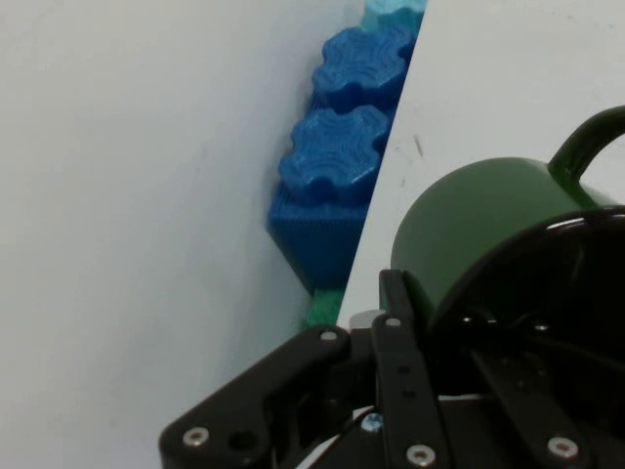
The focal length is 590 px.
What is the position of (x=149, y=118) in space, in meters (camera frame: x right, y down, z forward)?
(-0.140, -0.099, 0.510)

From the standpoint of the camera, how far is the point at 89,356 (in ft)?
1.491

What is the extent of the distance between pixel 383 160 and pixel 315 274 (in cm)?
22.6

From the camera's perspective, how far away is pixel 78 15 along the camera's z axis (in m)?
0.437

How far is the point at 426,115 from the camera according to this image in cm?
59.4

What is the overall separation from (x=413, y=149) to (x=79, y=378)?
1.162ft

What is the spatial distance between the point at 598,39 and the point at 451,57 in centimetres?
14.1

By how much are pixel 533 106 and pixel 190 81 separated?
0.323 metres

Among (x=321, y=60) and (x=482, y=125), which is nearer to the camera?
(x=482, y=125)

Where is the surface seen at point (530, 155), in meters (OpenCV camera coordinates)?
(0.192, -0.069, 0.524)

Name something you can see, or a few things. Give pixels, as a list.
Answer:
- green mug [479, 230]

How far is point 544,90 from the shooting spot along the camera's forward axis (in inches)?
22.30

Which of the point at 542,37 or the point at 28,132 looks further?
the point at 542,37

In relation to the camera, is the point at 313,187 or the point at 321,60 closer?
the point at 313,187

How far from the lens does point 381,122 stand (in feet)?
2.128

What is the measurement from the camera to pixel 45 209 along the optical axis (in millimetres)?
415

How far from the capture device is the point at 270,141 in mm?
698

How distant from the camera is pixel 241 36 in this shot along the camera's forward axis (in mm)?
636
